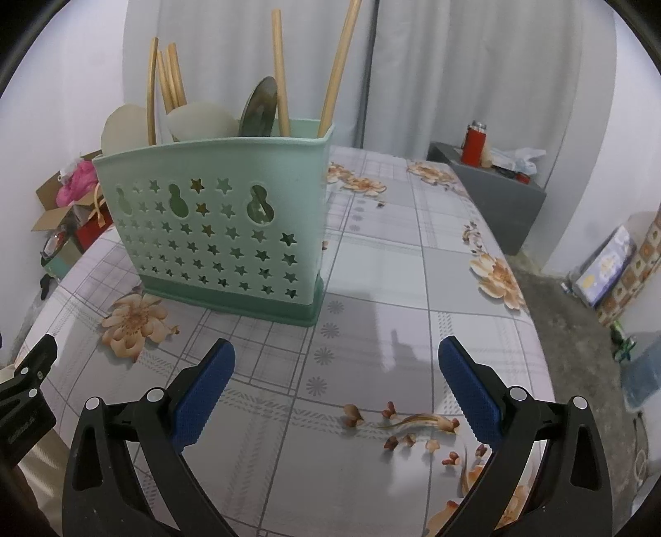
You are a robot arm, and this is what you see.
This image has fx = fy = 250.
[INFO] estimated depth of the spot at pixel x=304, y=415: 7.0 inches.
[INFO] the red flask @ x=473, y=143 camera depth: 31.4 inches.
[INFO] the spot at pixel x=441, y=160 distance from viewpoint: 36.9 inches.
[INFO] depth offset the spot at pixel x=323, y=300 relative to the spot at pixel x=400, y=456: 4.1 inches.
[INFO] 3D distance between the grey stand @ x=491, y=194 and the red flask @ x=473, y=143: 9.1 inches.
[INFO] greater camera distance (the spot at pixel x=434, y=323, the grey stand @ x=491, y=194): The grey stand @ x=491, y=194.
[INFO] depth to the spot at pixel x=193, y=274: 8.0 inches.
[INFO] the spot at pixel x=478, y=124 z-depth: 30.3 inches.
